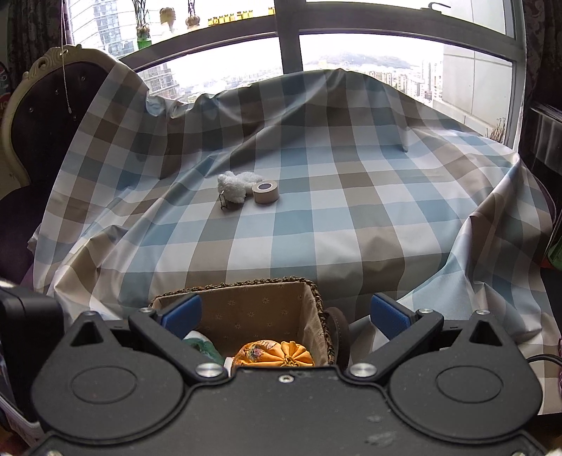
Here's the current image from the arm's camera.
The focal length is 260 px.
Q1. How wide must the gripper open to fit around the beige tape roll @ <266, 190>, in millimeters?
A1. Around 45 mm, I'd say.

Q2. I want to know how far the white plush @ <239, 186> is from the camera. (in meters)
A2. Close to 0.467 m.

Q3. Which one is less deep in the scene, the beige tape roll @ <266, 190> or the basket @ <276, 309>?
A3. Going with the basket.

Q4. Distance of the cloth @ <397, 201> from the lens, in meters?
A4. Roughly 0.429 m from the viewpoint.

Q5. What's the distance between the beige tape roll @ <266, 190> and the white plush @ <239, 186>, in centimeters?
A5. approx 5.1 cm

